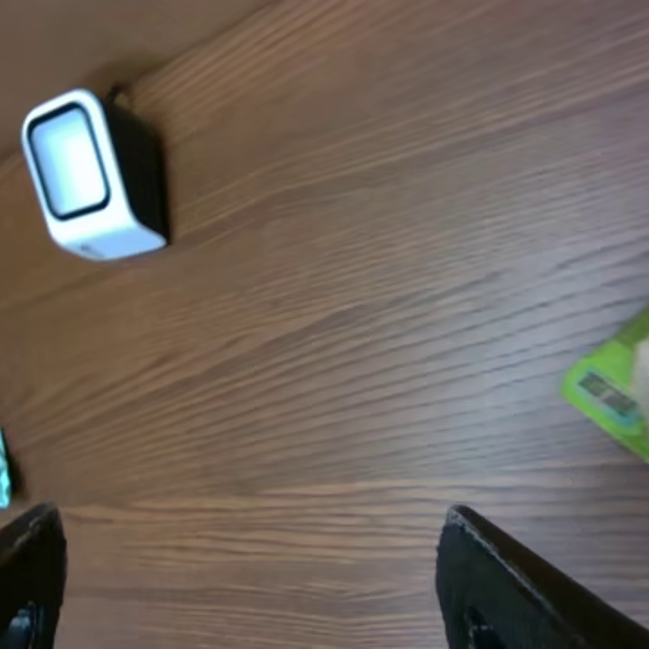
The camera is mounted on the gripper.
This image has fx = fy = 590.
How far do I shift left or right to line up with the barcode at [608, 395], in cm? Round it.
19 cm to the right.
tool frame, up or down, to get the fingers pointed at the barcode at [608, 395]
Down.
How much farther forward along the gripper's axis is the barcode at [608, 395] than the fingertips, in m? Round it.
0.20 m.
